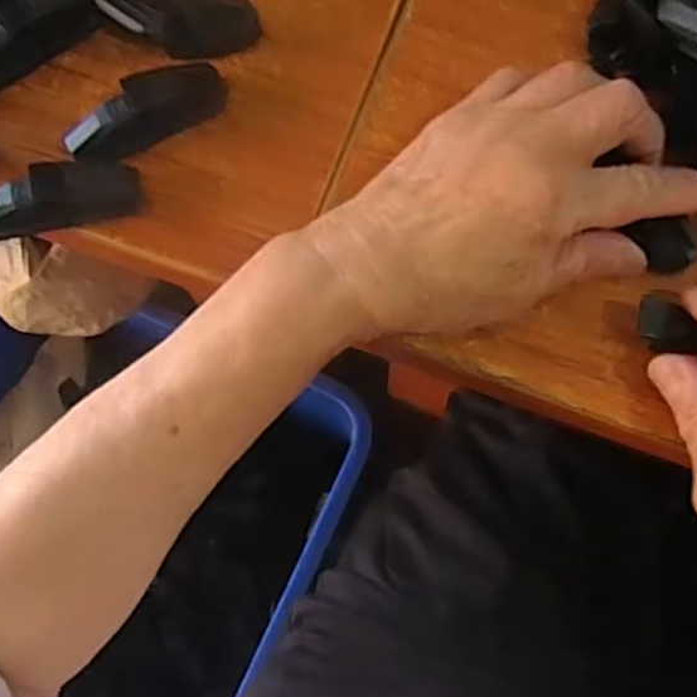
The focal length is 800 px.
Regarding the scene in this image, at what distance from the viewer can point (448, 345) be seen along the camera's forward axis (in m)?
0.345

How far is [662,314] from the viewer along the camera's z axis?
339 millimetres

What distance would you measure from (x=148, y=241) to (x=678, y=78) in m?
0.248

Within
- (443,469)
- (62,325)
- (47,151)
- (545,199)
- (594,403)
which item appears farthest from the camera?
(62,325)

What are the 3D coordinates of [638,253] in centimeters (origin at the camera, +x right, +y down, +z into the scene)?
(12.3, -3.9, 33.9)

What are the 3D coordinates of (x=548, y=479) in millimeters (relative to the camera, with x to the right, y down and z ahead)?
(106, 70, 414)

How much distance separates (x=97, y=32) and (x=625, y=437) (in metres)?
0.310

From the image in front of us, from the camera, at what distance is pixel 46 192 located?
0.354m

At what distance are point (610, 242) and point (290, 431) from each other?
1.901ft

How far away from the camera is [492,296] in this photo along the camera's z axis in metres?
0.315

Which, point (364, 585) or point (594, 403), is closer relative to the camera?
point (594, 403)

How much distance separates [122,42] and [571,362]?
257mm

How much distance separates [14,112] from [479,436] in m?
0.281

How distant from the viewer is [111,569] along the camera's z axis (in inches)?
12.13

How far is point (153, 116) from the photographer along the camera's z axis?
1.226ft

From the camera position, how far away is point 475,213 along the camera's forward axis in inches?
11.96

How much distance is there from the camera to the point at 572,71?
0.326 meters

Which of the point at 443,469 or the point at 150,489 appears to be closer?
the point at 150,489

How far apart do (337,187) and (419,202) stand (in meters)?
0.065

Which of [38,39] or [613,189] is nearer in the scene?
[613,189]

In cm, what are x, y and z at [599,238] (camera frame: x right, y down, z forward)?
(10.4, -4.4, 33.2)

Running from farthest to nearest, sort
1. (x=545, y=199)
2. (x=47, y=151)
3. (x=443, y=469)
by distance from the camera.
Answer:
(x=443, y=469), (x=47, y=151), (x=545, y=199)

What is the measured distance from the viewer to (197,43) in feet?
1.262
